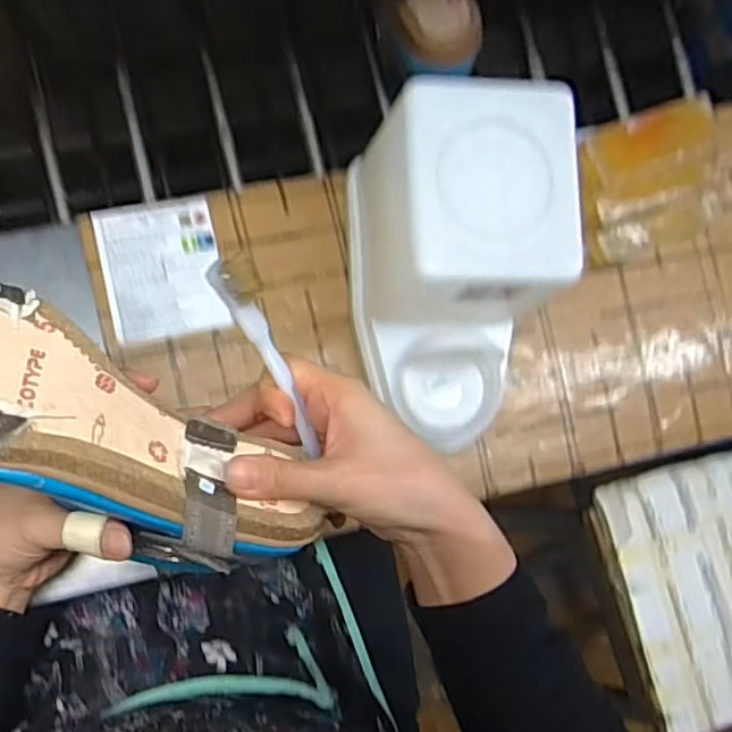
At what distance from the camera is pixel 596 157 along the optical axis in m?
0.519

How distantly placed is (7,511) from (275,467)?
0.138m

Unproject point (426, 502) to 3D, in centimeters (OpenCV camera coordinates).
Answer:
(2.5, 6.3, 31.5)

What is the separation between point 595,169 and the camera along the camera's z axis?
1.702 feet

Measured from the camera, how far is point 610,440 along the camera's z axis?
0.518 meters

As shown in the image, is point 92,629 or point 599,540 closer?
point 92,629

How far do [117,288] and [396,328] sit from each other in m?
0.179

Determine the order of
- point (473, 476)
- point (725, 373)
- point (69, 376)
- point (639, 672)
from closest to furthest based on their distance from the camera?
point (69, 376), point (473, 476), point (725, 373), point (639, 672)

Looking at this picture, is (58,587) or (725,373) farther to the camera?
(725,373)

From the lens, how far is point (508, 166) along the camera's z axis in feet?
1.362

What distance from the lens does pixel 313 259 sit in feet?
1.554

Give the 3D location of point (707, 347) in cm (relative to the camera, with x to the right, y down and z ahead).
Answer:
(23.5, -0.5, 55.7)

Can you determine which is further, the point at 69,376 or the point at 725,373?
the point at 725,373

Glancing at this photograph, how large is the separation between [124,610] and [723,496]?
702 mm

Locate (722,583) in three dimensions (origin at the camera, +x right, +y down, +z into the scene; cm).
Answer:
(39.1, 25.3, 83.3)

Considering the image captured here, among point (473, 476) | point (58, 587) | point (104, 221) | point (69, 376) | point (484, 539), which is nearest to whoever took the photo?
point (69, 376)

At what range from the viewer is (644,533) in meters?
0.805

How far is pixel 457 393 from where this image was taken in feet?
1.516

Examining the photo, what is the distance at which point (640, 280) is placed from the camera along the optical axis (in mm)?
553

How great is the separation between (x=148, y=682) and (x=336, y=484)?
200 millimetres

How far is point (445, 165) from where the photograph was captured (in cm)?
40.0

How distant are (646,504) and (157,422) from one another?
0.676 meters

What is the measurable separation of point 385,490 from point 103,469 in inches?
4.96
